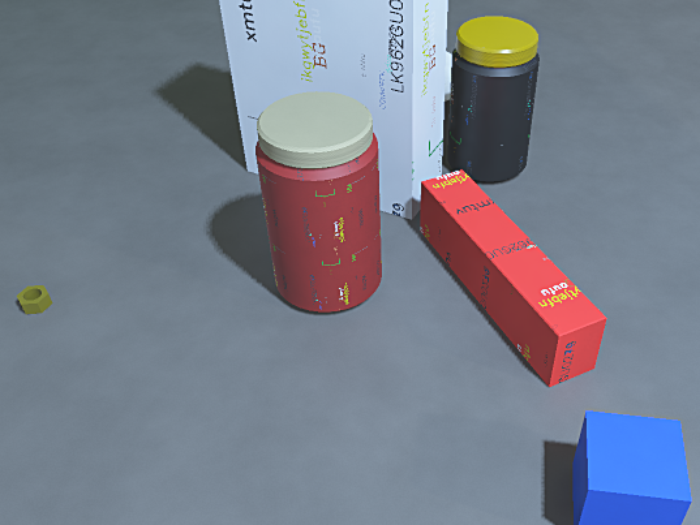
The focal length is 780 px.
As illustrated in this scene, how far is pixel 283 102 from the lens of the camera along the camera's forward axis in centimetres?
52.0

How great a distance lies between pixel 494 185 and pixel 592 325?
22.6 centimetres

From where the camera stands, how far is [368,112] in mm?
506

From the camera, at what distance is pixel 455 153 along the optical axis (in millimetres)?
674

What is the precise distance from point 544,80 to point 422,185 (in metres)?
0.293

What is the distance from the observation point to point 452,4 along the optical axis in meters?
0.966

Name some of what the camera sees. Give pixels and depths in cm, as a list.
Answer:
- cube (630, 482): 38.6 cm
- box (511, 278): 51.2 cm
- jar (492, 98): 62.0 cm

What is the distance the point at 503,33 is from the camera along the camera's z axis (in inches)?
24.40

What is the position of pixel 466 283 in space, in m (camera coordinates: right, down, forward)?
(0.086, 0.015, 0.577)

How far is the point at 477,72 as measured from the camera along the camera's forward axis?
0.612m

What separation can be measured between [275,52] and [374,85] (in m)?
0.085

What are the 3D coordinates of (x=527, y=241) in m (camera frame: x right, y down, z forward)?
(0.124, -0.015, 0.540)

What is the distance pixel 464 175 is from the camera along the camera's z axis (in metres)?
0.604

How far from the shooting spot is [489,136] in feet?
2.107
